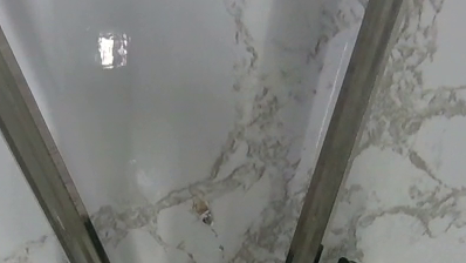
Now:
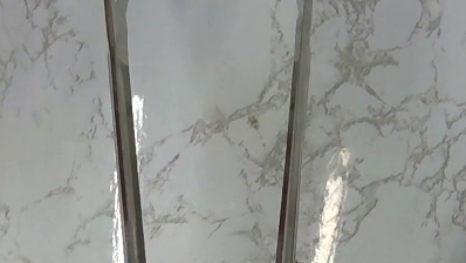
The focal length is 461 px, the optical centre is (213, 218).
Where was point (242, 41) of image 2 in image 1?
[178, 68]
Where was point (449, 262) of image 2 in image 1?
out of view
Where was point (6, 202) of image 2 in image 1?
out of view
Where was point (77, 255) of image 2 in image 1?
out of view
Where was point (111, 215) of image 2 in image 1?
out of view
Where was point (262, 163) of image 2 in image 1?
out of view
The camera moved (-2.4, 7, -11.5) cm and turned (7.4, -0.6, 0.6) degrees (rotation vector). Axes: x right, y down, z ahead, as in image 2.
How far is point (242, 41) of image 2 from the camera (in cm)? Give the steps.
Match in image 1: (178, 68)
Lens distortion: small
Without the rotation = (178, 68) rotated by (-7.4, 0.6, -0.6) degrees = (183, 132)
Shift in y = 132 - 41 = 91 px
Pixels from centre = 132 - 218 = -86 px
Depth = (focal length · move down - pixels from centre · move ahead) / shift = (461 · 7 - (-86) · (-11.5)) / 91 = (3227 - 989) / 91 = 2238 / 91 = 24.6 cm
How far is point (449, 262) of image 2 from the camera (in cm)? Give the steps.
Match in image 1: out of view, so can't triangulate
Estimated depth ≈ 27.9 cm
